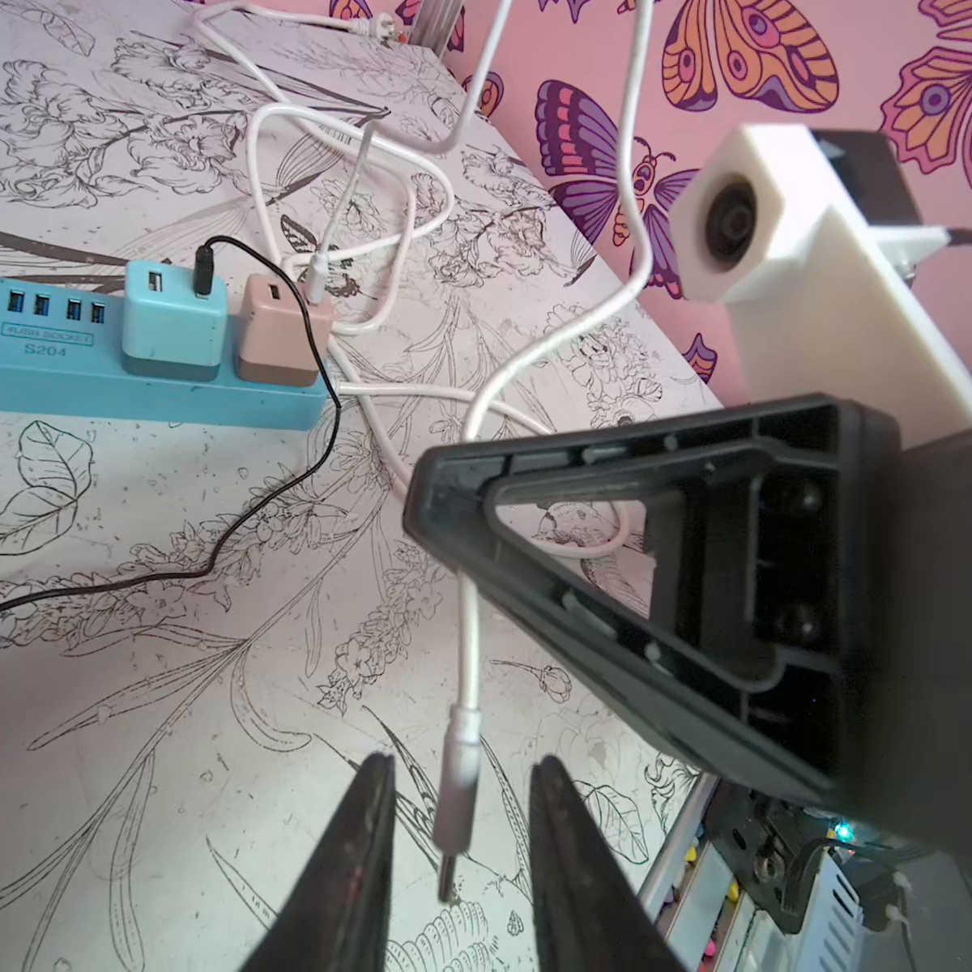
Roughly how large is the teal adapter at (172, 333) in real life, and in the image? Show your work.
Real span ~ 4.9 cm
Endpoints: (169, 378), (179, 267)
Span in pixels = sqrt((179 - 169)**2 + (378 - 267)**2) = 111 px
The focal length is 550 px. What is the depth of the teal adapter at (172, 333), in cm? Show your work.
Depth = focal length * real span / span in pixels = 550 * 4.9 / 111 = 24.3 cm
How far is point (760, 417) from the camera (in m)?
0.102
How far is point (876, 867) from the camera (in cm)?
36.8
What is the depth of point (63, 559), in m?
0.236
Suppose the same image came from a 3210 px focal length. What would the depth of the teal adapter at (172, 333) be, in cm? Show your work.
Depth = focal length * real span / span in pixels = 3210 * 4.9 / 111 = 141.7 cm
